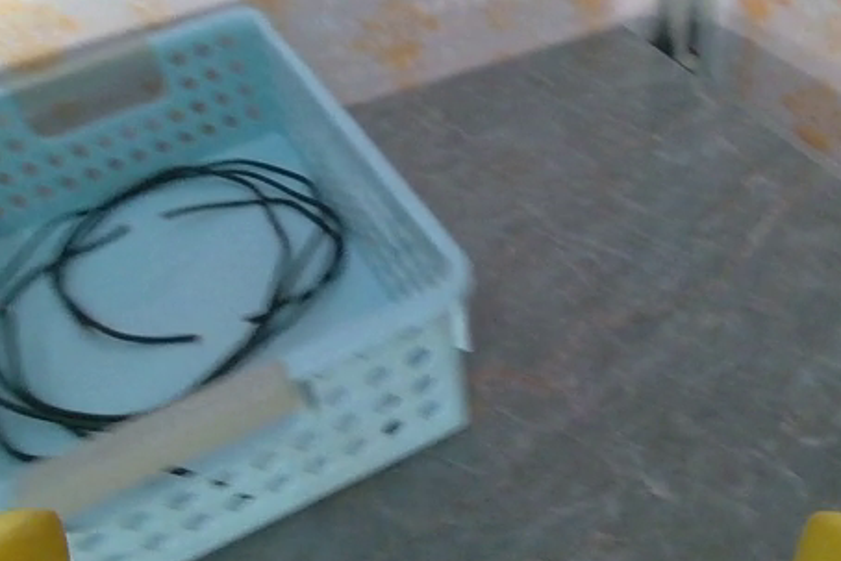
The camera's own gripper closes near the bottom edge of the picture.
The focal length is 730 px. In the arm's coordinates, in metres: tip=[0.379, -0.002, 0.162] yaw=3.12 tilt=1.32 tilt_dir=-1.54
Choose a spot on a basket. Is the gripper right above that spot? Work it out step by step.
Basket: pixel (358, 387)
Where the gripper would land: below the picture
Error right in the picture ~ -0.040 m
Error up in the picture ~ 0.105 m
Picture right, in the arm's axes = (cos(yaw), sin(yaw)) = (cos(3.12), sin(3.12)) = (-1.000, 0.022)
Picture up, in the arm's axes = (-sin(yaw), cos(yaw)) = (-0.022, -1.000)
Move = error right * picture right + error up * picture up = -0.040 * (-1.000, 0.022) + 0.105 * (-0.022, -1.000) = (0.038, -0.106) m
New position = tip + move = (0.379, -0.002) + (0.038, -0.106) = (0.417, -0.108) m
Distance to move = sqrt(0.038**2 + (-0.106)**2) = 0.113 m
Lined up (within 0.02 m)? 0.113 >= 0.02, so no
